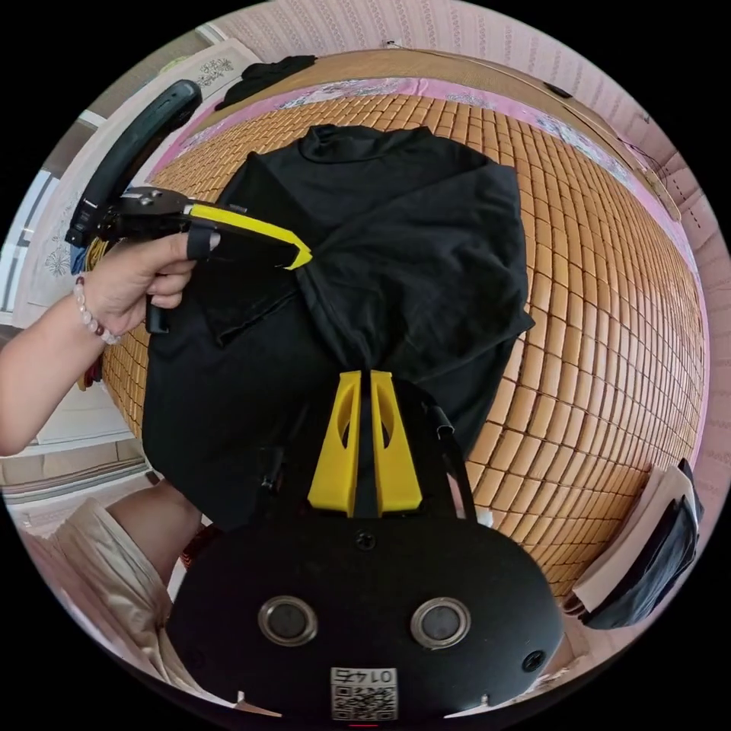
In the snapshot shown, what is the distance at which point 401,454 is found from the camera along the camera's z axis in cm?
7.3

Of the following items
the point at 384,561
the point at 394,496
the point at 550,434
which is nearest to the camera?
the point at 384,561

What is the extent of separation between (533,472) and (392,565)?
199 millimetres

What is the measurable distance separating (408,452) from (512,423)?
145 millimetres

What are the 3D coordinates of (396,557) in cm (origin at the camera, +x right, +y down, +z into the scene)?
(0.7, 4.4, 4.0)

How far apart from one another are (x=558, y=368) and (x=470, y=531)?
195 millimetres

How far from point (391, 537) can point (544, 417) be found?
19.3 centimetres

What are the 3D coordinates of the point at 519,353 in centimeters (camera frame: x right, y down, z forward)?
(13.7, -1.8, 16.2)

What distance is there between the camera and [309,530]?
1.78 inches

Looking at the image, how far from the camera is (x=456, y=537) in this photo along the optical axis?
42 mm

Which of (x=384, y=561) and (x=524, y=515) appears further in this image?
(x=524, y=515)

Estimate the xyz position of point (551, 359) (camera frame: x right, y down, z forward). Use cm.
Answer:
(17.3, -1.4, 15.5)

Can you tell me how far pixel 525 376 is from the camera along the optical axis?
16.0 cm

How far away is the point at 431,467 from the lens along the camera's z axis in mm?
67

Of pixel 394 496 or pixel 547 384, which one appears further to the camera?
pixel 547 384

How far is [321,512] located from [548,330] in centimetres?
22.7

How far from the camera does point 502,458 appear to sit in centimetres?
16.2

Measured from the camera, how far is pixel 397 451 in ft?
0.24

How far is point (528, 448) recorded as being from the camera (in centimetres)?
15.7

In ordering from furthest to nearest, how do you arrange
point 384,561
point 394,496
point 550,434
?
1. point 550,434
2. point 394,496
3. point 384,561

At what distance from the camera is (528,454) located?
0.16 metres

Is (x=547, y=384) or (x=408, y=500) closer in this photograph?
(x=408, y=500)

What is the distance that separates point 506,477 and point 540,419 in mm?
62
